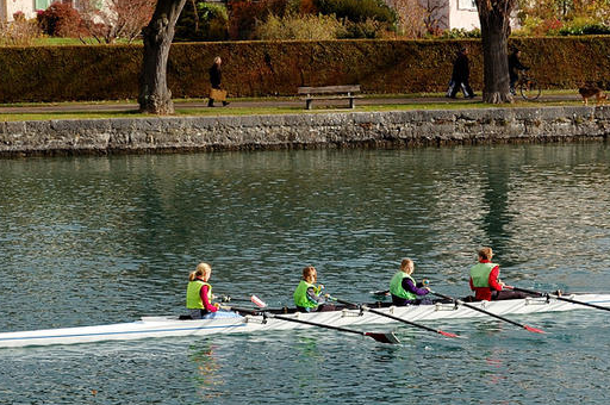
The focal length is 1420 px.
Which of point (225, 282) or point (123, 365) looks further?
point (225, 282)

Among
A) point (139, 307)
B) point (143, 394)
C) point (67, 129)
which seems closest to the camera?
point (143, 394)

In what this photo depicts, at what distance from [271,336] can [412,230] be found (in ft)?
34.5

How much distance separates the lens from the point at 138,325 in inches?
1011

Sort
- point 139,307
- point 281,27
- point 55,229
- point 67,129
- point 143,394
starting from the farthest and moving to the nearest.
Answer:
point 281,27 → point 67,129 → point 55,229 → point 139,307 → point 143,394

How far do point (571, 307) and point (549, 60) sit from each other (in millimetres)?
34808

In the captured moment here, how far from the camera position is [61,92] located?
193 feet

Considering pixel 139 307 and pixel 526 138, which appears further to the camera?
pixel 526 138

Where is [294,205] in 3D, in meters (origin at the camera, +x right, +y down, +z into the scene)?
(-0.29, 0.08, 40.19)

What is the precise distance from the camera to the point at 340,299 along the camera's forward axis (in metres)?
27.9

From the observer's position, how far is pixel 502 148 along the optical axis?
173 feet

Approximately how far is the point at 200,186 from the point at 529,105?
54.4ft

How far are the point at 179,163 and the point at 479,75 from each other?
16378 millimetres

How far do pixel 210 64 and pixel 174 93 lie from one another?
6.48ft

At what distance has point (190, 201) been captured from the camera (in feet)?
135

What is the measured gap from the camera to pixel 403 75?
60.1 m

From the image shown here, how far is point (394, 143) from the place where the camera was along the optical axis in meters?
53.5

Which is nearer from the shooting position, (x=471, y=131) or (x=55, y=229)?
(x=55, y=229)

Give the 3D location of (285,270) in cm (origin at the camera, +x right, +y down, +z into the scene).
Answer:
(-43, 151, 3125)

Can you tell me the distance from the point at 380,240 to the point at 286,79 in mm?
26205

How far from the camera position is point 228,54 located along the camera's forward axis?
59.2 m

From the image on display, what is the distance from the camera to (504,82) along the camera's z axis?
56345 mm

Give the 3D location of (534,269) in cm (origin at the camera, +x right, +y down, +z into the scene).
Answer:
(508, 149, 3136)
